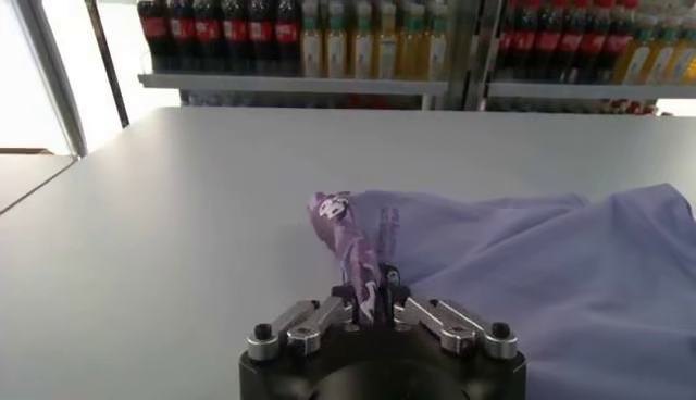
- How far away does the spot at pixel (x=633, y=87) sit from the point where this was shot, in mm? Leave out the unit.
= 1090
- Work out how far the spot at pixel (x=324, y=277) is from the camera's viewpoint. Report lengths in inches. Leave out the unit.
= 9.9
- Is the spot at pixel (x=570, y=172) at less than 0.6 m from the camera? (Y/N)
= Y
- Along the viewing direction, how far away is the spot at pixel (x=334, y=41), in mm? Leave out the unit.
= 999
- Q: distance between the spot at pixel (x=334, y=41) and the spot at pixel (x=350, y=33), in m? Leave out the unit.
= 0.055
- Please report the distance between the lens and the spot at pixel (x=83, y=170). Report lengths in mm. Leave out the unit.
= 364
